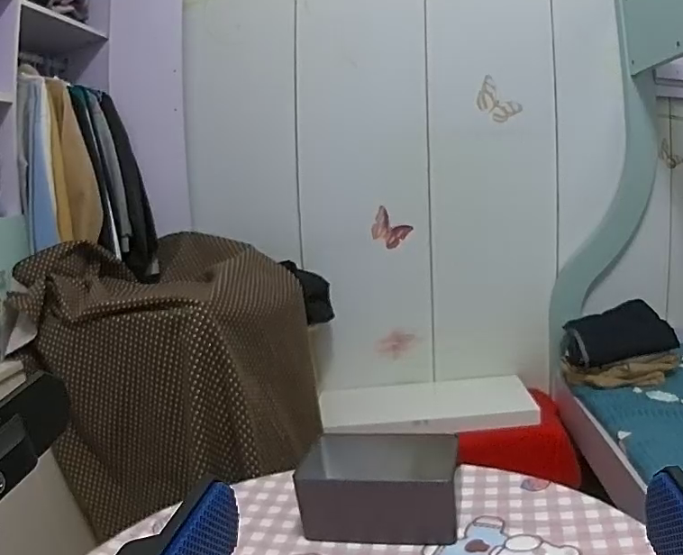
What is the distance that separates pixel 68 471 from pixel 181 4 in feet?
4.602

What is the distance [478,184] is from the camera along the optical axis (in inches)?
66.33

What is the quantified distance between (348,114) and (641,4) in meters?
0.976

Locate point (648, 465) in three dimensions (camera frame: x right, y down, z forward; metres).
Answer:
(0.644, 0.393, 1.000)

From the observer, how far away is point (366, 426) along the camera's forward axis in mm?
1501

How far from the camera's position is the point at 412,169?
5.566 feet

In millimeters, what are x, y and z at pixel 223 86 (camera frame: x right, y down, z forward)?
(-392, -615, 1705)

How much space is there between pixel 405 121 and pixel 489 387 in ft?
2.861

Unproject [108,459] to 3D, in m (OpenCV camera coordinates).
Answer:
(-0.516, 0.372, 1.085)

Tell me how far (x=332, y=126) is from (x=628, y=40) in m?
0.993

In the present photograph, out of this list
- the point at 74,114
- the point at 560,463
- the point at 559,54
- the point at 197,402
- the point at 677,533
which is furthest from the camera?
the point at 559,54

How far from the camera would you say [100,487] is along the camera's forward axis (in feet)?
3.619

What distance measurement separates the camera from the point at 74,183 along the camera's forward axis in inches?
50.64

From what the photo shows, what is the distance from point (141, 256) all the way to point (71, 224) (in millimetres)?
324

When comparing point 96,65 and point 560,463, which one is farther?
point 96,65

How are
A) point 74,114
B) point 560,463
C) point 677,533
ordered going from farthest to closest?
1. point 560,463
2. point 74,114
3. point 677,533

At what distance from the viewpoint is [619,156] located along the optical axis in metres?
1.619

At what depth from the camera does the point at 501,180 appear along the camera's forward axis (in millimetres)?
1675

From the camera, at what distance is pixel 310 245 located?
5.772 feet

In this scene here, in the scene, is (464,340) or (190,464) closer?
(190,464)

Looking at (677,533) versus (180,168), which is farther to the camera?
(180,168)

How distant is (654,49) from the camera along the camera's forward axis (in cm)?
134.2

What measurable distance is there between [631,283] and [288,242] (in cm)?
113.1
